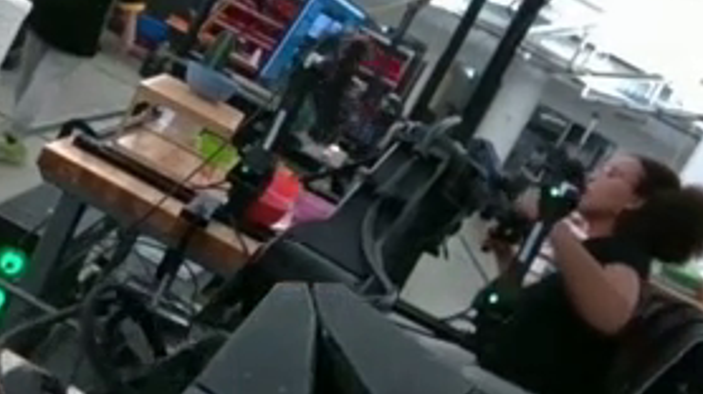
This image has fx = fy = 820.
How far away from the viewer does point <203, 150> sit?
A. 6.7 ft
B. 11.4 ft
A.
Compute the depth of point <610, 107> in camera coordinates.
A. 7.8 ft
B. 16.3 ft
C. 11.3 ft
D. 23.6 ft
B.
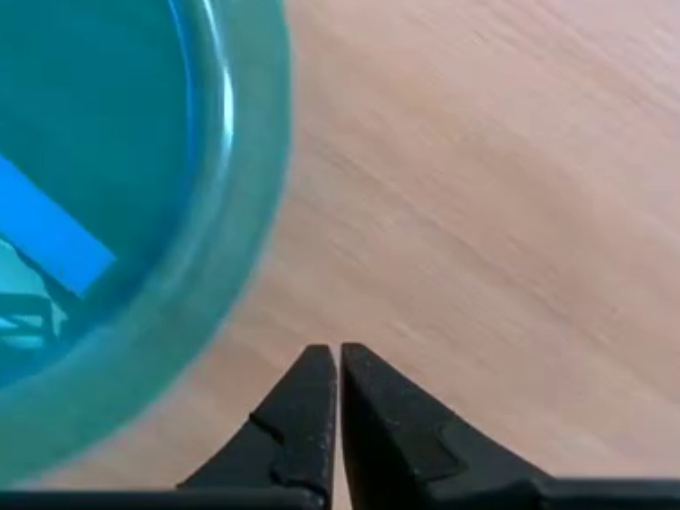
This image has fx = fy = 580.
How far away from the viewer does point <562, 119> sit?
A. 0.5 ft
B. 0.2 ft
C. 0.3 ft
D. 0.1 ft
A.
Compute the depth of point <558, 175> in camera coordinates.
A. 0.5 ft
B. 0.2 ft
A.
